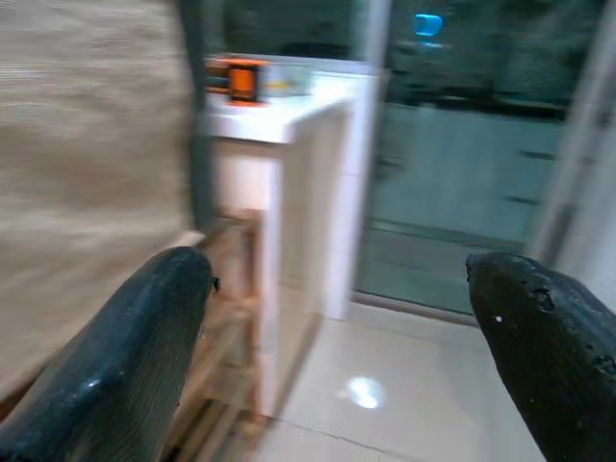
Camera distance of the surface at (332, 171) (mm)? Estimated at 1064mm.
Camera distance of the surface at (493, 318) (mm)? Estimated at 86mm.
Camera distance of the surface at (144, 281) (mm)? Estimated at 74mm.
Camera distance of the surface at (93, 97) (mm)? Estimated at 319mm.
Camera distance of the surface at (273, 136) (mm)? Estimated at 625mm.
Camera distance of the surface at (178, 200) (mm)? Estimated at 475mm.
